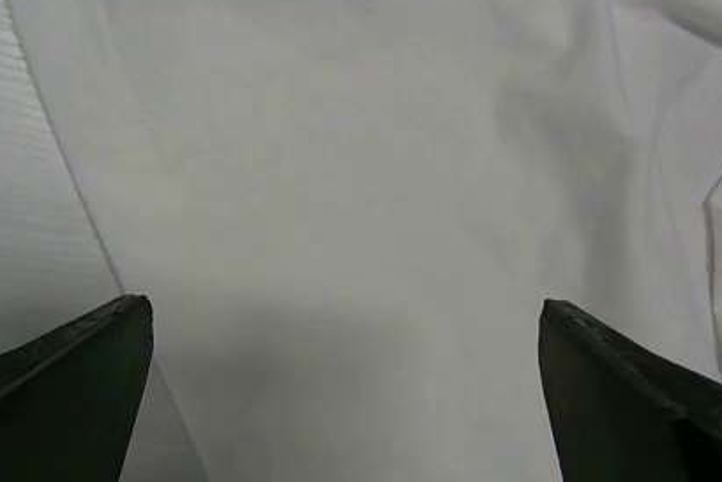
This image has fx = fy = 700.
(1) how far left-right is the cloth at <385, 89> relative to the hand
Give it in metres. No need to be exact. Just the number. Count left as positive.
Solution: -0.01
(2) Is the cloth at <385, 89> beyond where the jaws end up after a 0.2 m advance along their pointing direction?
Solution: no
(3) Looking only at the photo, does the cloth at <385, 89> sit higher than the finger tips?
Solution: yes
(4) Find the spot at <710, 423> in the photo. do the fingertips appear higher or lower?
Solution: higher
